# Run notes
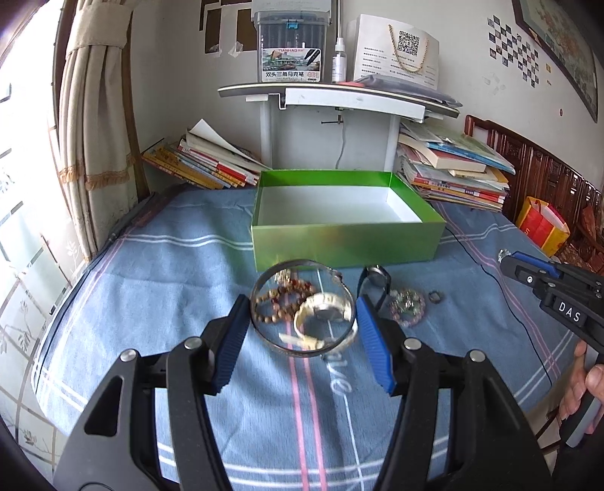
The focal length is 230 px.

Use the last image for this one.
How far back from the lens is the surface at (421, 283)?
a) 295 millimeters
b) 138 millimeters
a) 295 millimeters
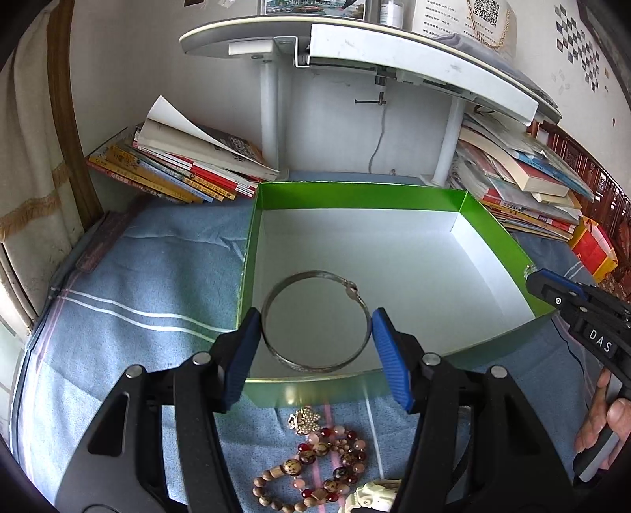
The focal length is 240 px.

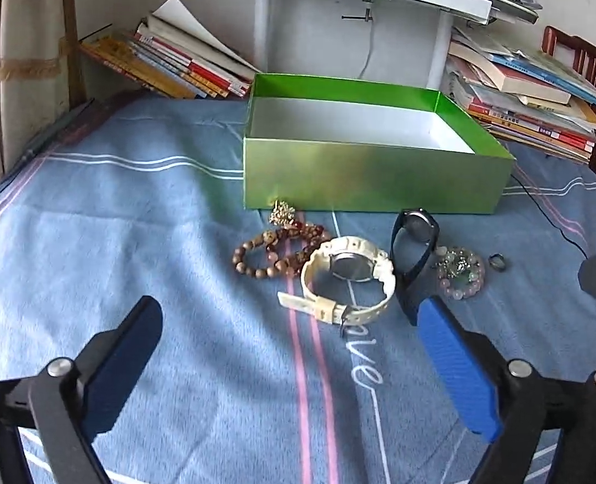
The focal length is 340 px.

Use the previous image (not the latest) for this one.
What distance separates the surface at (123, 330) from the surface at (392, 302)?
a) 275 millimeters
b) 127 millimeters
a) 275 millimeters
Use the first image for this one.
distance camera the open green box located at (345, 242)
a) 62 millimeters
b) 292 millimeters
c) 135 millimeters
b) 292 millimeters
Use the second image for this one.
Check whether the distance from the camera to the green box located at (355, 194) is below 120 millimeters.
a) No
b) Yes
a) No
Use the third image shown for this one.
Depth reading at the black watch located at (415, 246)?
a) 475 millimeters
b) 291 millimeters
b) 291 millimeters
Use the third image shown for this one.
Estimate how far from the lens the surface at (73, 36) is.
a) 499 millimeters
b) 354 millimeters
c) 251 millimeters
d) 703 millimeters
b) 354 millimeters
